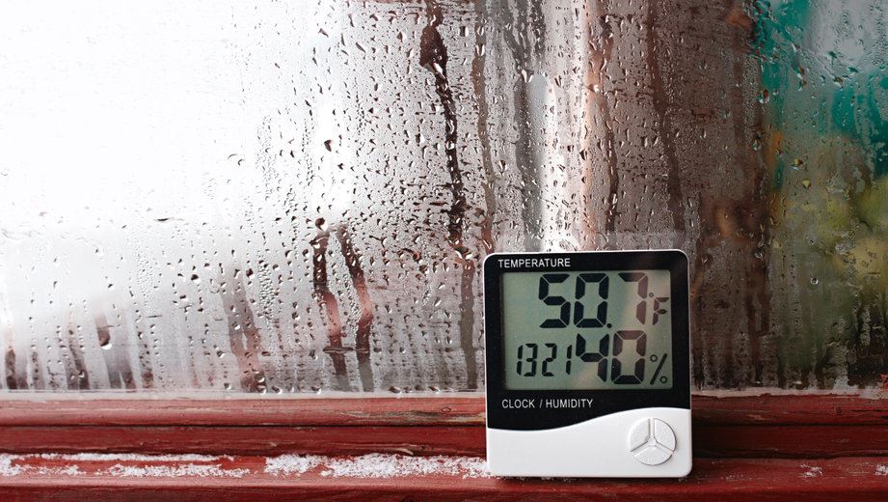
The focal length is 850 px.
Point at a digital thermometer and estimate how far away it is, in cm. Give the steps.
Position in the image: (588, 364)
Edge pixels: (577, 254), (598, 476)
Apparent span = √((598 − 577)² + (476 − 254)²) = 223 px
Actual span ≈ 10.2 cm
Depth = focal length × actual span / apparent span = 850 × 10.2 / 223 = 38.9 cm
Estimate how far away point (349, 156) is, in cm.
43.4
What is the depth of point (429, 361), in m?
0.432
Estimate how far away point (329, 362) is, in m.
0.435
